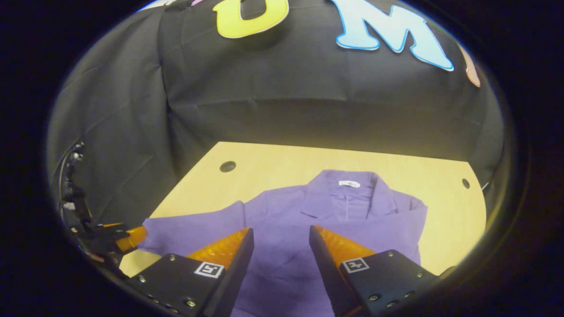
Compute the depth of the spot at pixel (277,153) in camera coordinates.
0.525 metres.
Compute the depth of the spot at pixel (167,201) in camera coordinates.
0.349 metres.
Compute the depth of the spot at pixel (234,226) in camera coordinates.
0.279 metres.
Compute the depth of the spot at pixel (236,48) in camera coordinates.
0.371 metres.
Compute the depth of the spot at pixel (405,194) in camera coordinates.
0.287 metres.
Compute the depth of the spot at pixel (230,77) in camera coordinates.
0.452 metres.
